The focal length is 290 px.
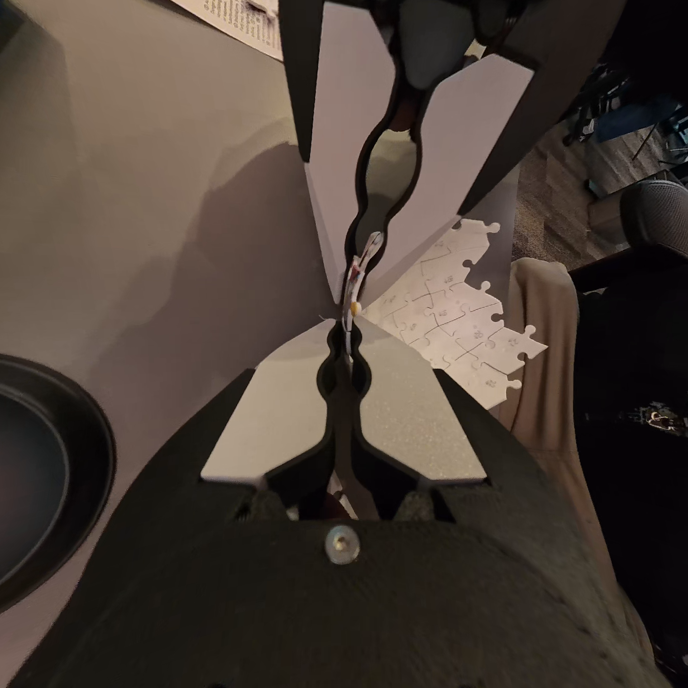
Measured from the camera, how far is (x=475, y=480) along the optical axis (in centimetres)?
6.3

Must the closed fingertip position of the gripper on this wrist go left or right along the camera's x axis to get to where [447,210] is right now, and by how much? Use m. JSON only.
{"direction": "right", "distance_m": 0.037}

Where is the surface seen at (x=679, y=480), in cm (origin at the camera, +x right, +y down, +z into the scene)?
(25.1, 10.2, 21.6)

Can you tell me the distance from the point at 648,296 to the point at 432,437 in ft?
1.146

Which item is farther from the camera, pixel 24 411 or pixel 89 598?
pixel 24 411

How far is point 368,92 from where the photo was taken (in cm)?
9.2

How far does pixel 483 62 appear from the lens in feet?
0.270

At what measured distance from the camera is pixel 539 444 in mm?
304

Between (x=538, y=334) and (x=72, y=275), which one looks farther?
(x=538, y=334)

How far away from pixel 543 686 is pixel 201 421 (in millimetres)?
77

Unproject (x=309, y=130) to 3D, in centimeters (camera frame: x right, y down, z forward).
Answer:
(-1.2, -7.5, 10.1)

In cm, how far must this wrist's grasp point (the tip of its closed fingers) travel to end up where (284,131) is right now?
12.7

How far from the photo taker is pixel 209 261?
0.474ft

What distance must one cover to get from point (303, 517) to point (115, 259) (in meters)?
0.149

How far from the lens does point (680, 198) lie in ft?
0.947

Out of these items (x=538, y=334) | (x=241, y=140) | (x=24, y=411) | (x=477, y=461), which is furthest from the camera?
(x=538, y=334)

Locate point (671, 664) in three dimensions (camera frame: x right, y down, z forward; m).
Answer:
(0.307, 0.300, 0.270)

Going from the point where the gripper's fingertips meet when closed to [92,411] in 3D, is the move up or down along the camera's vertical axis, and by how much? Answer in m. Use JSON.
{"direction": "down", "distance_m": 0.037}

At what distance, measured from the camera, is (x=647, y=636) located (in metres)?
0.275

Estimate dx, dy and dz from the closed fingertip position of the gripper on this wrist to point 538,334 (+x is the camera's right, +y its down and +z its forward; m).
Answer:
(0.215, 0.000, 0.177)

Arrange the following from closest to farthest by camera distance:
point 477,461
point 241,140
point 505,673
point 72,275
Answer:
point 505,673 < point 477,461 < point 72,275 < point 241,140

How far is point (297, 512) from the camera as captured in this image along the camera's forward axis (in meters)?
0.142

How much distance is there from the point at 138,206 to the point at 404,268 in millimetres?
125

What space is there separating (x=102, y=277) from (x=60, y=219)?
0.027 meters

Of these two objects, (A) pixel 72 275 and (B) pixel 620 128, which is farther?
(B) pixel 620 128

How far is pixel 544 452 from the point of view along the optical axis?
299mm

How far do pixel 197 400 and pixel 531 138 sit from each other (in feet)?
0.529
